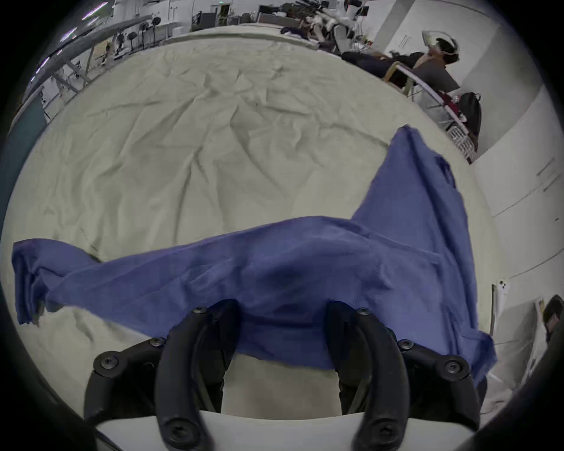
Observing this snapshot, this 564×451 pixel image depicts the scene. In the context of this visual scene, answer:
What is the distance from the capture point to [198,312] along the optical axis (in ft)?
0.283

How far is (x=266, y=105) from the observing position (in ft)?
0.575

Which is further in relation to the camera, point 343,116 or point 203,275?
point 343,116

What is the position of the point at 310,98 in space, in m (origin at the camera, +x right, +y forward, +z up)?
(0.043, 0.209, 0.193)

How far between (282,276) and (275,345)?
5.6 cm

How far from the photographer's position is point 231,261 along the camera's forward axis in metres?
0.114

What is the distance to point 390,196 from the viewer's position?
0.158 metres

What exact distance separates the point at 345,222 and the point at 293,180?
0.059 m

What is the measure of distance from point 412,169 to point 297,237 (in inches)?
8.16

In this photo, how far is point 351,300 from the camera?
0.125 m

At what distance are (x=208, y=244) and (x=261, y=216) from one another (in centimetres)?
4.1

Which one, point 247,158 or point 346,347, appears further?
point 247,158

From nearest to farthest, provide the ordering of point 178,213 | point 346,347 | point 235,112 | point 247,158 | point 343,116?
point 346,347, point 178,213, point 247,158, point 235,112, point 343,116

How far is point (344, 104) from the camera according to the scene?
0.762 feet

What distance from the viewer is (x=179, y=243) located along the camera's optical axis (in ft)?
0.320

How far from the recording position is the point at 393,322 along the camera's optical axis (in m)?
0.117

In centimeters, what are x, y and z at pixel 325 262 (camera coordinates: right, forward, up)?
(3.2, 12.0, -2.7)

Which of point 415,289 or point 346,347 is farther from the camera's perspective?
point 415,289

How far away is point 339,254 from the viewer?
0.402 feet

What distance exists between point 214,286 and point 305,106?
236mm

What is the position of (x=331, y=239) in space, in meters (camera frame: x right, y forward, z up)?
(0.038, 0.124, -0.011)

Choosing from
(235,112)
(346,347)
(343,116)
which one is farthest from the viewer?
(343,116)

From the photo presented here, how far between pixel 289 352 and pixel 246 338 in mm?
34
